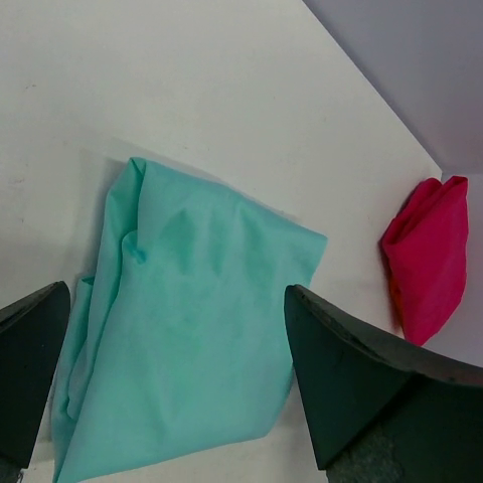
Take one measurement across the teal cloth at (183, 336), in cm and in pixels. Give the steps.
Physical size ≈ 22.6 cm
Edges: (151, 463), (222, 186)
Apparent size = √((222 - 151)² + (463 - 186)²) = 286 px
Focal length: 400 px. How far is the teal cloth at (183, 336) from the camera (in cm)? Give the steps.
Distance = focal length × physical size / apparent size = 400 × 22.6 / 286 = 31.6 cm
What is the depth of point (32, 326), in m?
0.115
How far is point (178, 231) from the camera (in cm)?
29.4
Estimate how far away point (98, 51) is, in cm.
26.3
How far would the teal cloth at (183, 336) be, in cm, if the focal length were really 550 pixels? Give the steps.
Distance = focal length × physical size / apparent size = 550 × 22.6 / 286 = 43.5 cm
